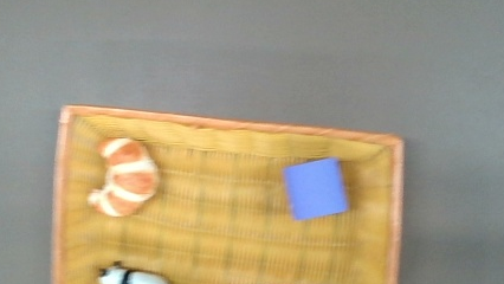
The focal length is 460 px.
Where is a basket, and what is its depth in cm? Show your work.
Position in the image: (217, 227)
Edge pixels: (53, 229), (398, 261)
Apparent span = √((398 - 53)² + (261 - 229)²) = 346 px
Physical span ≈ 40.0 cm
Depth = focal length · physical span / apparent span = 460 · 40.0 / 346 = 53.2 cm
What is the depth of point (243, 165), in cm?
58.0
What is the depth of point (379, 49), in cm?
55.5
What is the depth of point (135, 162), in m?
0.56
